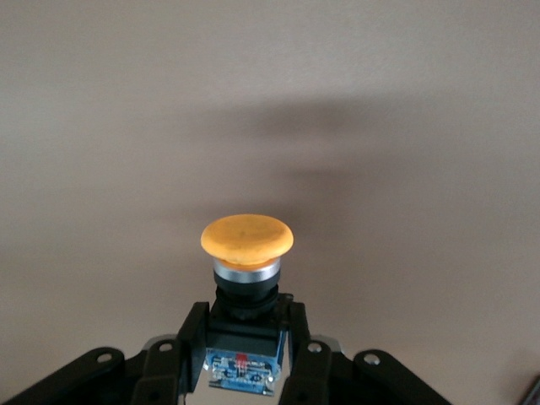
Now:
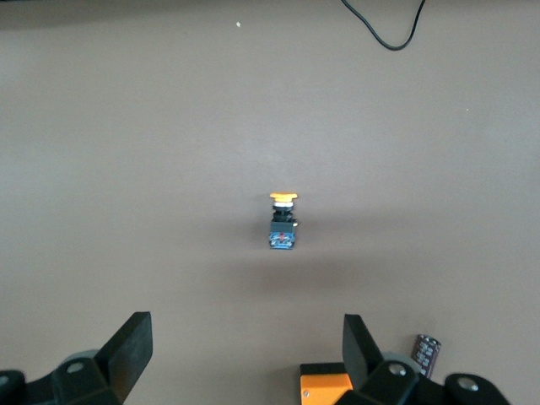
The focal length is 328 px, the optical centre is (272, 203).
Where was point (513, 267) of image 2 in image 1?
out of view
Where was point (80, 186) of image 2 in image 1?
[56, 176]
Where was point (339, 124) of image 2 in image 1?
[468, 72]
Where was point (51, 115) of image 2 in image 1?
out of view
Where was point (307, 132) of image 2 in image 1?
[410, 87]
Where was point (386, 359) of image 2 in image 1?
on the gripper
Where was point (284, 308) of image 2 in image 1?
[354, 336]
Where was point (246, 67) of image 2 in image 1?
out of view
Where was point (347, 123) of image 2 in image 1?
[482, 70]
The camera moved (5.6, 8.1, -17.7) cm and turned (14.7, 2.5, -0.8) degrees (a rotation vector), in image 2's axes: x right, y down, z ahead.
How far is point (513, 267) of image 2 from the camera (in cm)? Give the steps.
Match in image 1: out of view, so can't triangulate
Estimated depth ~ 47.4 cm
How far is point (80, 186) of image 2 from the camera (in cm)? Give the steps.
Match in image 1: (56, 176)
Lens distortion: small
With the camera's turn undone = (56, 176) rotated by (-14.7, -2.5, 0.8) degrees = (32, 258)
Shift in y = 258 - 186 = 72 px
Pixels from centre = 258 - 203 = 55 px
Depth = (focal length * move down - pixels from centre * move ahead) / shift = (328 * 8.1 - 55 * (-17.7)) / 72 = (2656.8 - (-973.5)) / 72 = 3630.3 / 72 = 50.4 cm
